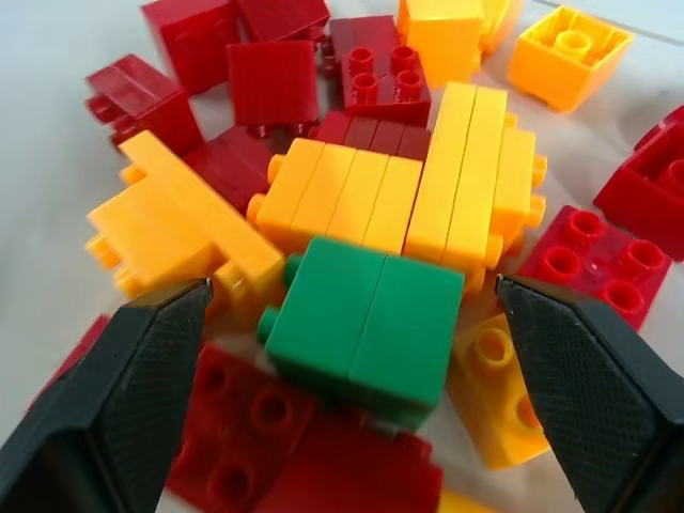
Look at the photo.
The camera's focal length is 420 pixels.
Operator: camera distance: pixel (367, 72) less than the yellow brick at (401, 197)?
[A] Yes
[B] No
Robot: B
Operator: Pixel (423, 153) is how far from the camera?
[A] 50.7 centimetres
[B] 13.1 centimetres
[C] 25.7 centimetres
Robot: B
Operator: Of pixel (43, 231) and pixel (336, 335), which one is farther from the camera?
[A] pixel (336, 335)
[B] pixel (43, 231)
Robot: B
Operator: what is distance of pixel (366, 58) to the camera
[A] 15.4 centimetres
[B] 56.9 centimetres
[C] 109.5 centimetres
[D] 29.6 centimetres
Robot: A
